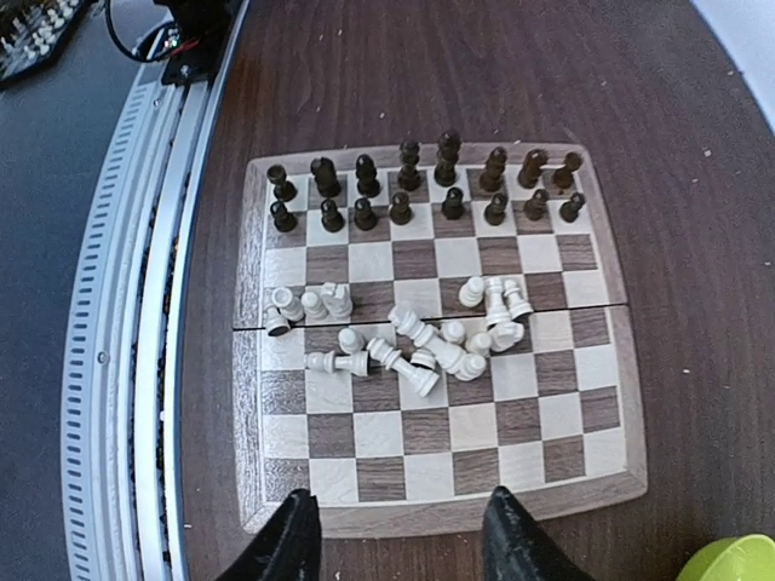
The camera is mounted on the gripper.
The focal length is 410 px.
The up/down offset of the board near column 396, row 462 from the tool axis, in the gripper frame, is 11 cm down.
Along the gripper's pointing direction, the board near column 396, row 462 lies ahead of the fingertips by 12 cm.
